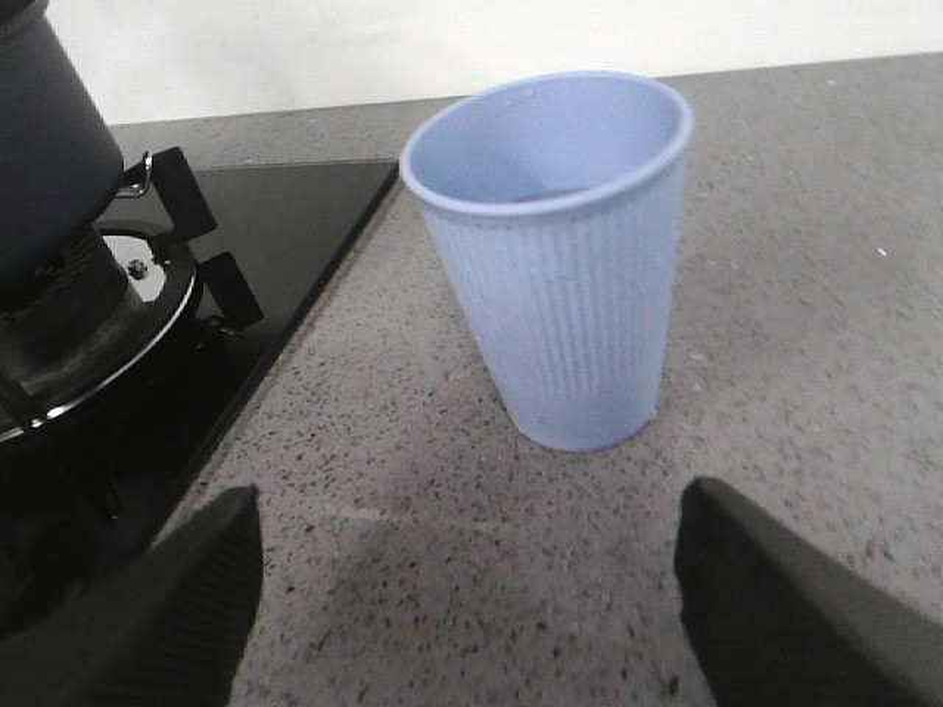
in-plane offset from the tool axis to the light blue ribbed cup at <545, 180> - 3 cm right / 3 cm up.
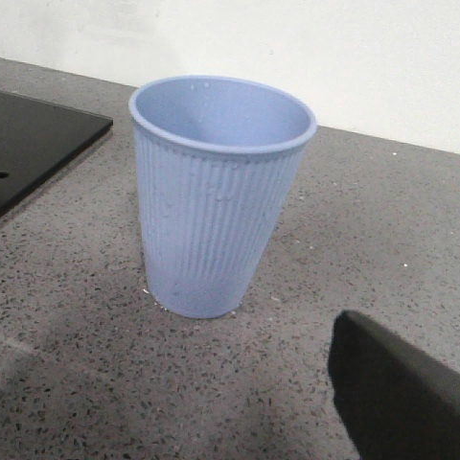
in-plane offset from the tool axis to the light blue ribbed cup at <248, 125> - 4 cm right / 3 cm up.
